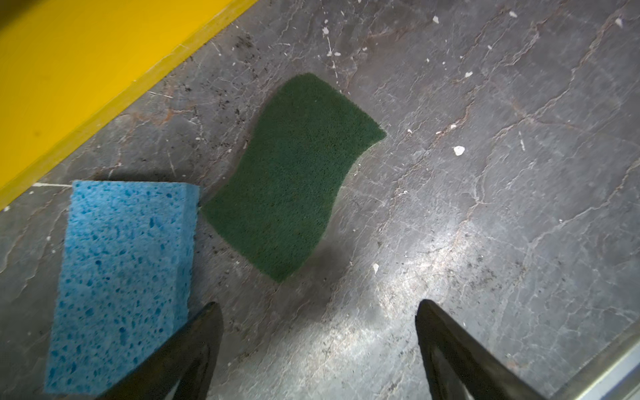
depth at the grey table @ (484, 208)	15.5 centimeters
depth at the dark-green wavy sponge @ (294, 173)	13.7 centimeters
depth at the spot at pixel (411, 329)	14.8 centimeters
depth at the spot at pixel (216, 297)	15.3 centimeters
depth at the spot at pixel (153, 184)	14.5 centimeters
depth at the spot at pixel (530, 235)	15.3 centimeters
